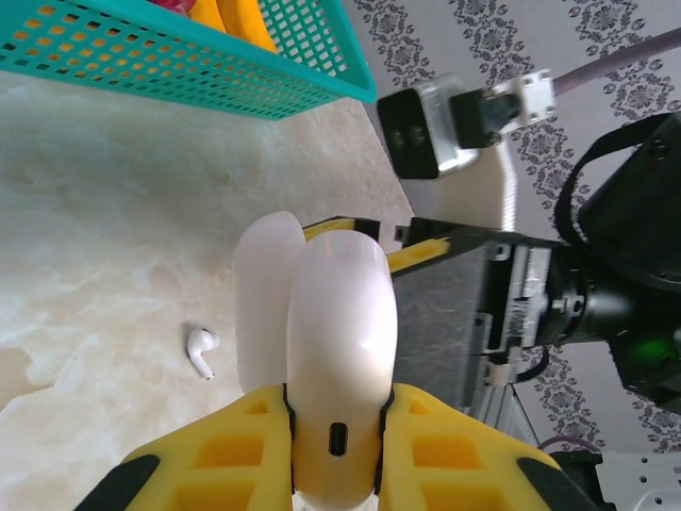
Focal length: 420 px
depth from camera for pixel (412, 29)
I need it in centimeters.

Roughly 69.1 cm.

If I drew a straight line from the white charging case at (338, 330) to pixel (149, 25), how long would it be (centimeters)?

Roughly 19.6 cm.

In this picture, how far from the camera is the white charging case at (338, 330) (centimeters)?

Roughly 7.2 cm.

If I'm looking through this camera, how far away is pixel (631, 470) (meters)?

Roughly 0.391 m.

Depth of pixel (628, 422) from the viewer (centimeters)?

Roughly 67.7 cm.

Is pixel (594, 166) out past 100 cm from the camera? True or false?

False.

